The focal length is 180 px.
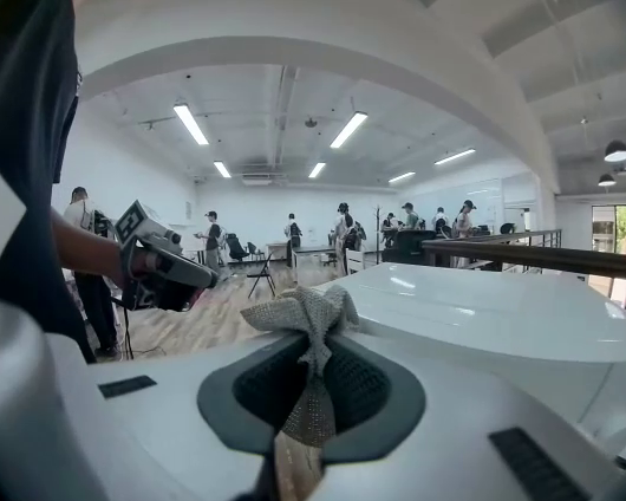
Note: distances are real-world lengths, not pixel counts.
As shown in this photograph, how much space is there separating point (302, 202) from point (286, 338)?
20.100ft

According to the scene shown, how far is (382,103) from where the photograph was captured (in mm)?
2789

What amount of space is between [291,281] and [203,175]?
14.800ft

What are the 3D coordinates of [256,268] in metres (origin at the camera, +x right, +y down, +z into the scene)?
(-1.604, 0.529, 4.992)

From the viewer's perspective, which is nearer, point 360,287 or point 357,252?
point 360,287

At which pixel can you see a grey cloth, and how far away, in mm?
(302, 314), 102 mm

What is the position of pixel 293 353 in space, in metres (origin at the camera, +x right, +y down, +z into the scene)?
(-0.011, 0.059, 0.094)

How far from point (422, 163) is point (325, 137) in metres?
3.464

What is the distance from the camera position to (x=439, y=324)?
15.5 cm

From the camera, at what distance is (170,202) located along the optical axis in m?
3.982

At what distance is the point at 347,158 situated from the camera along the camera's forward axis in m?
5.459

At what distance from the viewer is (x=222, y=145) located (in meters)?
3.866

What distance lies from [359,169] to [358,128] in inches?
89.75

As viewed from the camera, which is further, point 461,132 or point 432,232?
point 461,132

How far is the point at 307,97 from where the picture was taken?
103.67 inches

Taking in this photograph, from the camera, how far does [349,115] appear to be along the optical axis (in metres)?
3.223

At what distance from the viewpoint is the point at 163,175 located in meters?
3.531

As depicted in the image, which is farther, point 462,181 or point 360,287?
point 462,181
